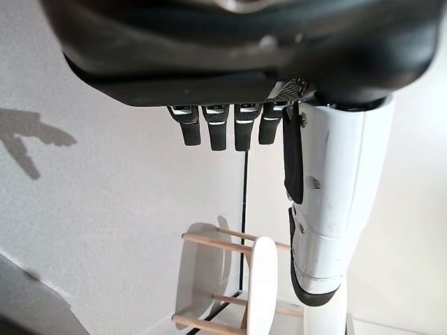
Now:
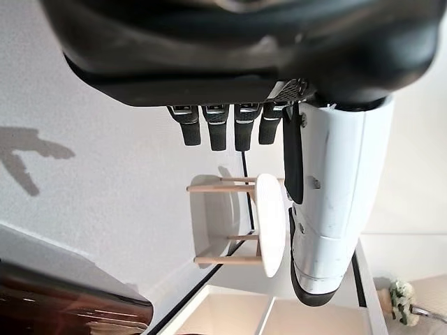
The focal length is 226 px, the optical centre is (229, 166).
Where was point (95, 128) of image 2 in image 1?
[111, 166]
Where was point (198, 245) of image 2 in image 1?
[179, 300]
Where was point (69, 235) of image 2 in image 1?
[55, 271]
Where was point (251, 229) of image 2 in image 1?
[239, 290]
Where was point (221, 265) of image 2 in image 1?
[199, 330]
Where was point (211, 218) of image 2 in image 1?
[199, 272]
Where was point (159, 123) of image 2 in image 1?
[171, 168]
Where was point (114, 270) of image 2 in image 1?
[87, 317]
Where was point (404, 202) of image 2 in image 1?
[402, 292]
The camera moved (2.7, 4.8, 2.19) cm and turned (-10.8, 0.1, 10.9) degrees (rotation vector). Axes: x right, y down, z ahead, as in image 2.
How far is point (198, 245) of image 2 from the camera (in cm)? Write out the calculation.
Match in image 1: (179, 300)
Lens distortion: small
Corrected for the turn = (179, 300) rotated by (10.8, -0.1, -10.9) degrees = (203, 254)
Parallax in y = 254 - 245 = 9 px, too small to triangulate
Depth by eye ~ 107.5 cm
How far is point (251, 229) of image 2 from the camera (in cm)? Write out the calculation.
Match in image 1: (239, 290)
Lens distortion: small
Corrected for the turn = (239, 290) rotated by (10.8, -0.1, -10.9) degrees = (255, 236)
Parallax in y = 236 - 229 = 7 px, too small to triangulate
Depth by eye ~ 163.9 cm
